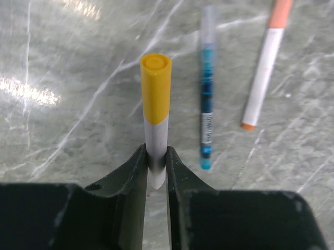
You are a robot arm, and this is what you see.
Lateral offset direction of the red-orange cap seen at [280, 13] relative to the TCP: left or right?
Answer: right
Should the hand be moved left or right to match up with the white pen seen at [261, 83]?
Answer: right
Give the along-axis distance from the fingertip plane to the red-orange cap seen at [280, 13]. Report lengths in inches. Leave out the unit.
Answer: 3.9
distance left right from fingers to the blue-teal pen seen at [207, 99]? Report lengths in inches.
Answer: right by 1.6
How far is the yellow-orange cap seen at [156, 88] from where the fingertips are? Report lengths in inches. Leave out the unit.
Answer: 2.8
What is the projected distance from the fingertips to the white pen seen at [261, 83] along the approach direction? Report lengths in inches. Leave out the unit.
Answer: 2.6
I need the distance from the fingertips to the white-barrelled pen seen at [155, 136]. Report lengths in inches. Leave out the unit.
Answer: 1.5
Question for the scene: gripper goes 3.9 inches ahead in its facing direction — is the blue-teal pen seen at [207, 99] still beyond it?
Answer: No
